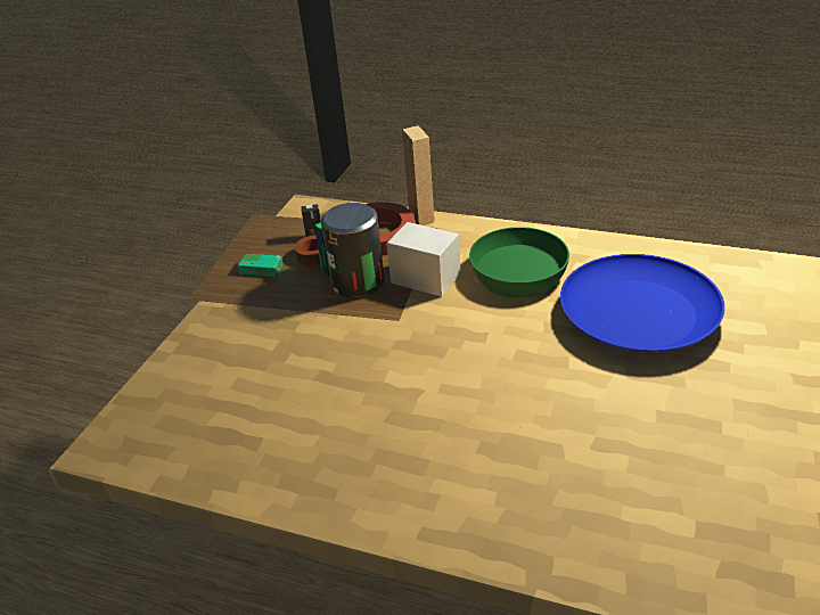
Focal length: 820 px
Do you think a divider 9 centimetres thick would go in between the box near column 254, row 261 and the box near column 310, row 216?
nope
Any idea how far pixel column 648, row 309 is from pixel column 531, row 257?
18 centimetres
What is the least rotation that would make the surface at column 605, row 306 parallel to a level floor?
0 degrees
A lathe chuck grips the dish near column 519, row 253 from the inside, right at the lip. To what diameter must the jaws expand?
13 centimetres
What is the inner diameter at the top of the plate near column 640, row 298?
19 centimetres
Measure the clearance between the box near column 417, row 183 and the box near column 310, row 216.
14 centimetres
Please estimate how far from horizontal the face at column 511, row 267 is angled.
0 degrees
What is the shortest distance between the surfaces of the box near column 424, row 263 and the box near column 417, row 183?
9 centimetres
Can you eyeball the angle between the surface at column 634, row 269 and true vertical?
56 degrees
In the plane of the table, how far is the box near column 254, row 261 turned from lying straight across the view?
13 degrees
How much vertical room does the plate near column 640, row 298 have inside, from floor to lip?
2 centimetres
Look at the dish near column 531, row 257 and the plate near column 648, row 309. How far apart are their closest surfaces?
1 centimetre
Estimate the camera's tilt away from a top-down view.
53 degrees
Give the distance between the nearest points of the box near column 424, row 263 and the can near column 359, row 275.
1 centimetre
